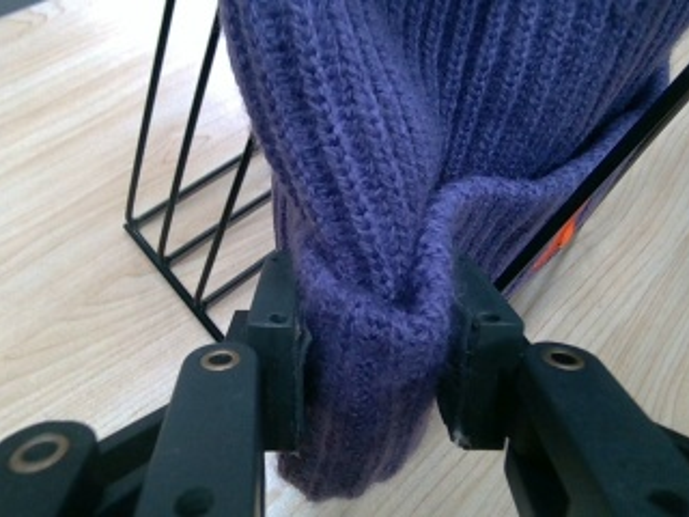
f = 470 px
What's the camera depth reading for the hat at <420, 141> (cm)? -> 7.8 cm
What's the camera depth reading for the spot at pixel <317, 110> (cm)? -> 6.8 cm
What's the camera depth reading for the spot at pixel <199, 31> (cm)? -> 32.2 cm
What's the camera depth reading for the spot at pixel <362, 354> (cm)? -> 7.3 cm
What's the camera depth reading for the spot at pixel <93, 300> (cm)? -> 21.5 cm
What's the camera depth reading for the spot at pixel <591, 61> (cm)? -> 8.8 cm
Find the depth of the spot at pixel <560, 82>. [cm] -> 8.8 cm
Report the depth value at the spot at pixel <39, 390>. [cm] -> 19.2 cm
